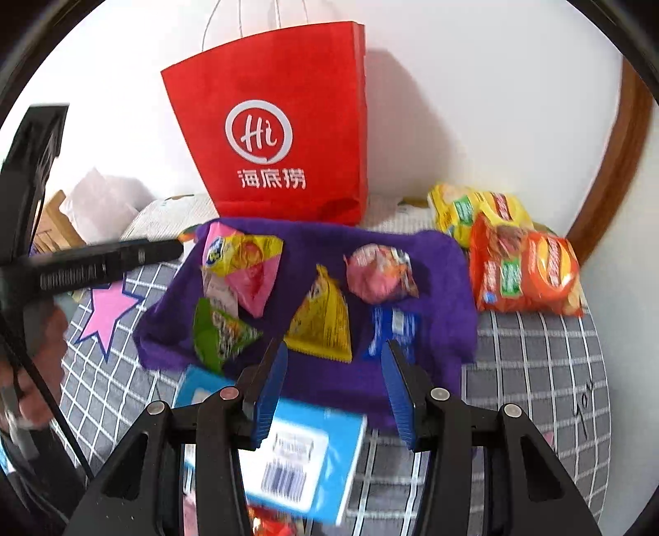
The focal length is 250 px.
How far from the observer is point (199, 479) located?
0.127 feet

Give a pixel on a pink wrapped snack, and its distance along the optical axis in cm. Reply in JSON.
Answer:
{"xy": [381, 274], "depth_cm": 24.3}

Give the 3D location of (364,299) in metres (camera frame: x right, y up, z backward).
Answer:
(0.032, -0.020, -0.267)

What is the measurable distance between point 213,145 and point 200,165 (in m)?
0.045

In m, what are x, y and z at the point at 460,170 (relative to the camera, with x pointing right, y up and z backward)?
(0.206, 0.180, -0.350)

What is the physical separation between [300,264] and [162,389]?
0.230 meters

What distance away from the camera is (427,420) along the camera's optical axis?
0.067m

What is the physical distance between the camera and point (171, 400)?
21.7 centimetres

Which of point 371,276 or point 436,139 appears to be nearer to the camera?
point 371,276

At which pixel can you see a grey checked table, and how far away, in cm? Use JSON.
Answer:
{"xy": [536, 371], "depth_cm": 20.7}

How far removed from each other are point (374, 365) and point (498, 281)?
16.3 cm

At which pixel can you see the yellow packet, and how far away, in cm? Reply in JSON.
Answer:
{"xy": [323, 324], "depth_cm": 23.0}

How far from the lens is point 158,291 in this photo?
30.5 cm

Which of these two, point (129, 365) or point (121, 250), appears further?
point (129, 365)

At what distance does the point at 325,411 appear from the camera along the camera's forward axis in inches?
6.41

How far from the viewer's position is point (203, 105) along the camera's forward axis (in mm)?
208

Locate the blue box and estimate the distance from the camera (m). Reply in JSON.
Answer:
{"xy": [297, 462], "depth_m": 0.140}

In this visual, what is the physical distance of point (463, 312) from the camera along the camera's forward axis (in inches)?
8.78

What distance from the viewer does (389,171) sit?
38.0 centimetres

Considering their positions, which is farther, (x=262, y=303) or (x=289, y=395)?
(x=262, y=303)

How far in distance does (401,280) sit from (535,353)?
0.635 ft
